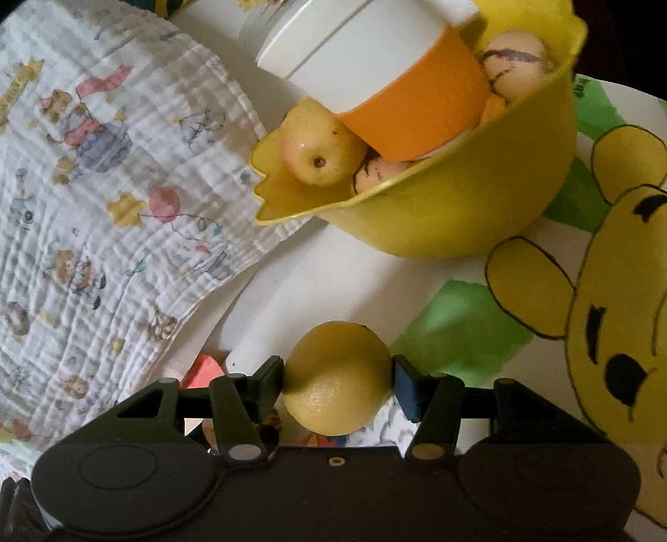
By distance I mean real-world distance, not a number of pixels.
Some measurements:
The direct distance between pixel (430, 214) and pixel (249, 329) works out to 23.1cm.
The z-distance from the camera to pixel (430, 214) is 11.2cm.
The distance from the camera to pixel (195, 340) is 27.6cm.
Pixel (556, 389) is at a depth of 10.8cm.
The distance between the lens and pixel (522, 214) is 12.0cm.
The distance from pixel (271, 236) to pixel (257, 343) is 10.1cm.
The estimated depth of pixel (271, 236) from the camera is 24.4cm.
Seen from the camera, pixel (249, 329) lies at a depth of 29.7cm.
